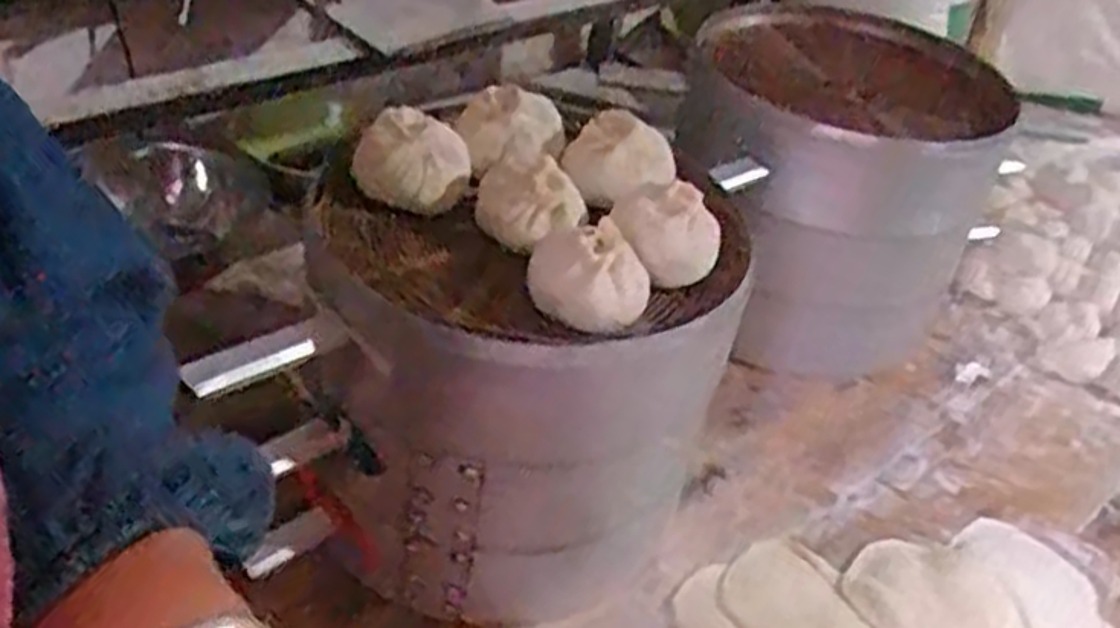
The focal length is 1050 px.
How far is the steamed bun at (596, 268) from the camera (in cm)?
62.1
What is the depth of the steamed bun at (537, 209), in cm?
66.8
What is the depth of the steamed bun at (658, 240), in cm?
66.2
